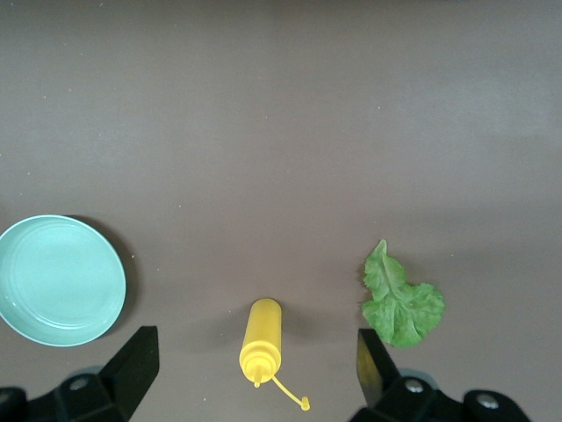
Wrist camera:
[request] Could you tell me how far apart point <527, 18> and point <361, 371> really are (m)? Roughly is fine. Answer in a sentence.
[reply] The estimated distance from point <361, 371> to point <527, 18> is 0.54 m.
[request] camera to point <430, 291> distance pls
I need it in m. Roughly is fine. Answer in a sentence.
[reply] In camera coordinates, point <430, 291> has a depth of 0.50 m.
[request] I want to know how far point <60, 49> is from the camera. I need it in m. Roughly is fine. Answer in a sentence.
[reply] Looking through the camera, point <60, 49> is about 0.46 m away.
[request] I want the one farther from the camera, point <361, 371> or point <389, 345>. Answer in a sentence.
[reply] Between point <361, 371> and point <389, 345>, the more distant from the lens is point <389, 345>.
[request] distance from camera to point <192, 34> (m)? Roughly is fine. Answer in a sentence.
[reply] From where the picture was taken, point <192, 34> is about 0.46 m away.
